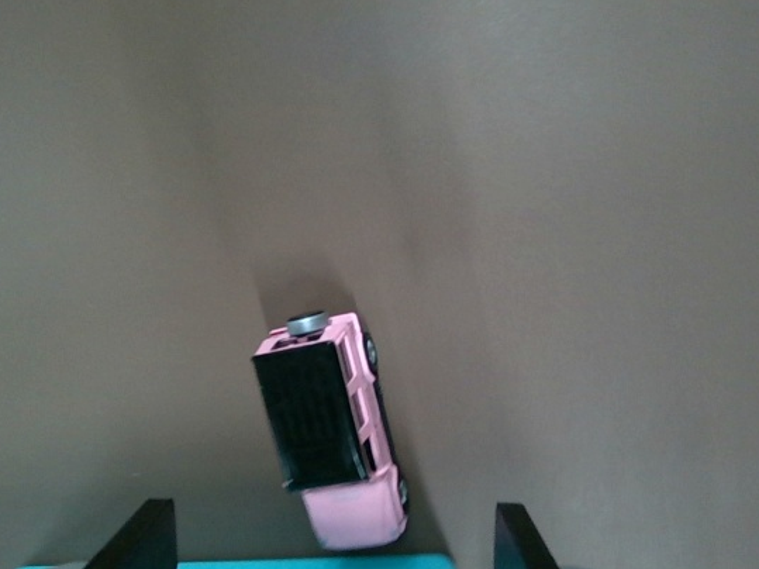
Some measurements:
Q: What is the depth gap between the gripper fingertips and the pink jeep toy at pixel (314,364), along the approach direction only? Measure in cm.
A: 8.8cm
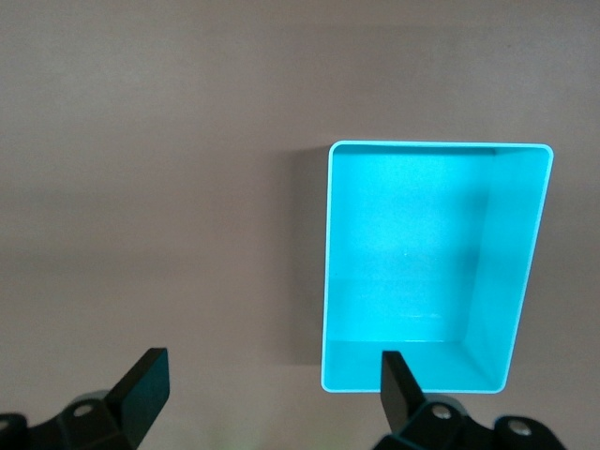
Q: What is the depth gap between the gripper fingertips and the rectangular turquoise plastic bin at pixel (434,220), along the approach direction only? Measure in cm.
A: 34.3cm
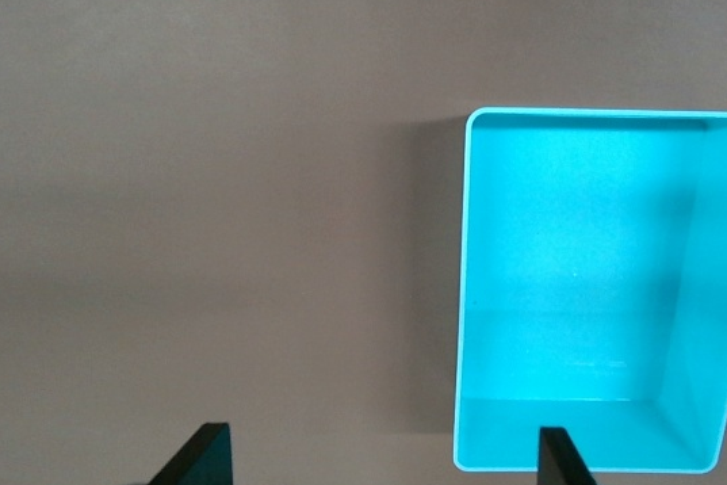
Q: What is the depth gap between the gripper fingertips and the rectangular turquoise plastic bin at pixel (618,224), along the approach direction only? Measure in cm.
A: 34.4cm
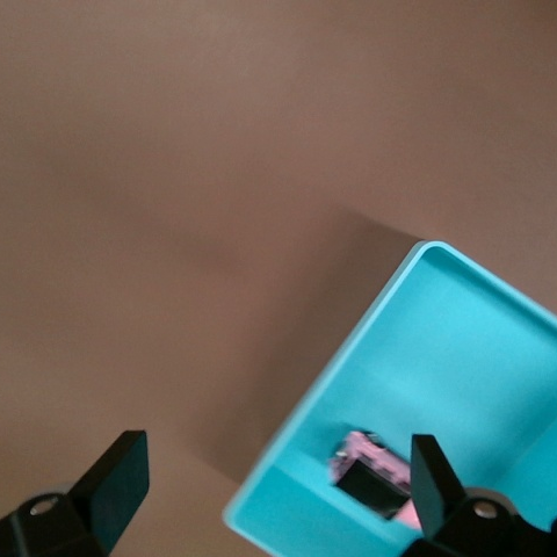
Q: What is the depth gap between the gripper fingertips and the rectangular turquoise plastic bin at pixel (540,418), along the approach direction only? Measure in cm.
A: 26.8cm
